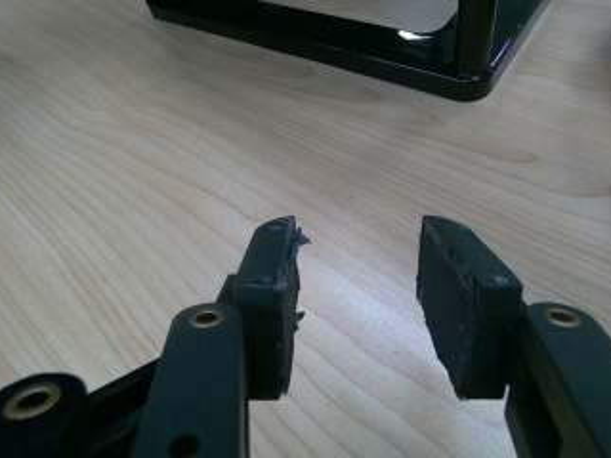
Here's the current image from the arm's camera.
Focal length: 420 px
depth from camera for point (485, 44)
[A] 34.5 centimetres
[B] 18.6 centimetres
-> B
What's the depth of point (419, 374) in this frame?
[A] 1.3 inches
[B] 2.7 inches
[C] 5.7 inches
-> C
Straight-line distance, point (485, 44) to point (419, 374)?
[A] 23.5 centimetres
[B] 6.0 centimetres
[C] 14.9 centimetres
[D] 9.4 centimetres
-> C
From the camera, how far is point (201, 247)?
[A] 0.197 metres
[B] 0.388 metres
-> A
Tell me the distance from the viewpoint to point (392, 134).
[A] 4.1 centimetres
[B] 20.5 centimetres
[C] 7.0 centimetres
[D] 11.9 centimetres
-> B
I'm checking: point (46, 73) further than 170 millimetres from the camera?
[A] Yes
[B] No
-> A
